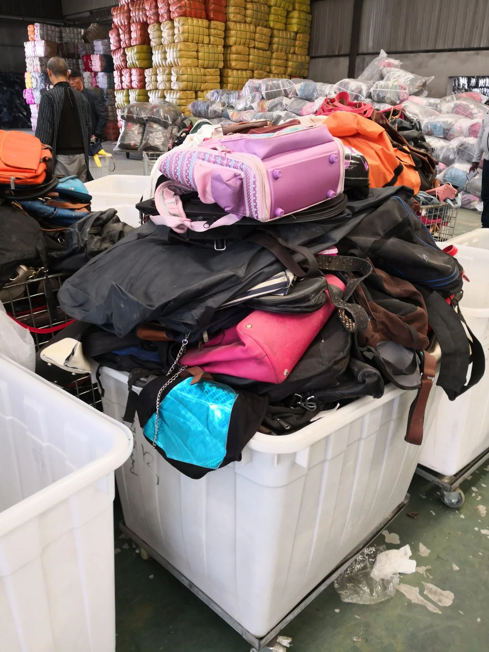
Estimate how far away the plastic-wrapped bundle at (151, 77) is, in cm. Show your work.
Edges: (149, 68), (151, 90)
True size ≈ 37.4 cm
Size in pixels = √((151 - 149)² + (90 - 68)²) = 22 px
Focal length ≈ 500 px
Distance = focal length × true size / size in pixels = 500 × 37.4 / 22 = 850.0 cm
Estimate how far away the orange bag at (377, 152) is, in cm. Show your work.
Edges: (354, 113), (415, 194)
True size ≈ 35.2 cm
Size in pixels = √((415 - 354)² + (194 - 113)²) = 101 px
Distance = focal length × true size / size in pixels = 500 × 35.2 / 101 = 174.3 cm
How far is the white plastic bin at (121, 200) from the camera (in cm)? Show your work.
Edges: (85, 184), (149, 184)
True size ≈ 28.0 cm
Size in pixels = 149 - 85 = 64 px
Distance = focal length × true size / size in pixels = 500 × 28.0 / 64 = 218.8 cm
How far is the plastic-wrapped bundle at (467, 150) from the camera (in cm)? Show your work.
Edges: (470, 137), (470, 163)
True size ≈ 29.3 cm
Size in pixels = 163 - 137 = 26 px
Distance = focal length × true size / size in pixels = 500 × 29.3 / 26 = 563.5 cm
